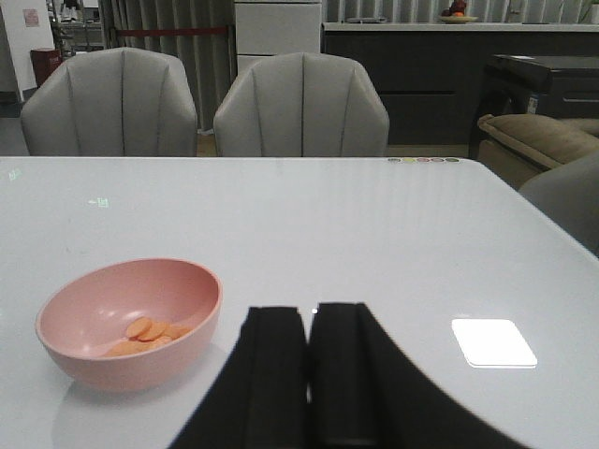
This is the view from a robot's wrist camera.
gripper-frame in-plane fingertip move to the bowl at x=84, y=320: 17.9 centimeters to the left / 14.5 centimeters down.
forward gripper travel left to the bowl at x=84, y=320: 22.8 centimeters.
